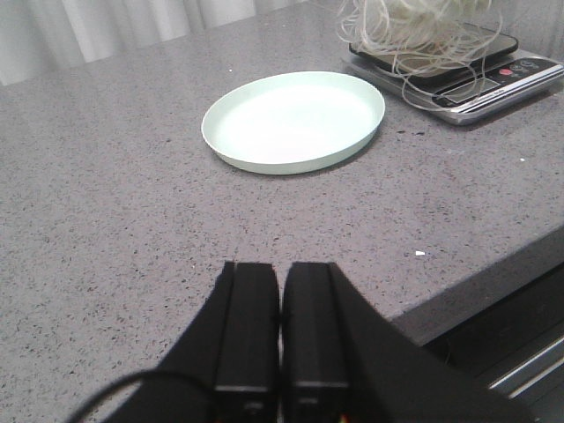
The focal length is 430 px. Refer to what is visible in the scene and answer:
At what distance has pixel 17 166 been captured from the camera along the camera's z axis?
467mm

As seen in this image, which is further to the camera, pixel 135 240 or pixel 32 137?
pixel 32 137

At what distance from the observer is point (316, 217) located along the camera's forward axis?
0.337 m

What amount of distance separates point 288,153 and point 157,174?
12.8 centimetres

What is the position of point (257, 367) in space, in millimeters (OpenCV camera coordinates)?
(-4, 31, 77)

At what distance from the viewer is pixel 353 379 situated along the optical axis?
0.240 feet

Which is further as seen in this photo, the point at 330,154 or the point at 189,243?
the point at 330,154

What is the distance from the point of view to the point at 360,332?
78 mm

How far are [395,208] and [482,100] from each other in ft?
0.498

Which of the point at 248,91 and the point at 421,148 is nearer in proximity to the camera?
the point at 421,148

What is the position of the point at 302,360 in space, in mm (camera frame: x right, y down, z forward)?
(4, 31, 79)

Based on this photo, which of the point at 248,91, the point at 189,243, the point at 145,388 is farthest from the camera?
the point at 248,91

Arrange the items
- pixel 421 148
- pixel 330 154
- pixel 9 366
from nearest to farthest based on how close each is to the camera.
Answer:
pixel 9 366
pixel 330 154
pixel 421 148

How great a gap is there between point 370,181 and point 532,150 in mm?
139

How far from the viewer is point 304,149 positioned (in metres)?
0.410

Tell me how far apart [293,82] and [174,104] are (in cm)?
15.2

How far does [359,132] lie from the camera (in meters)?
0.417

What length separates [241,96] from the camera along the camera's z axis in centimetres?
49.4

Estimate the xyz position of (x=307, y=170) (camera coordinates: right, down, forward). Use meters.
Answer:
(0.021, -0.019, 0.376)

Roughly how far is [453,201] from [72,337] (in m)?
0.283

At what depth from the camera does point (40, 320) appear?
294mm

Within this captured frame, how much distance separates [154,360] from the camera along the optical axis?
0.258m

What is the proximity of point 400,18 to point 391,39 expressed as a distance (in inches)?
0.83
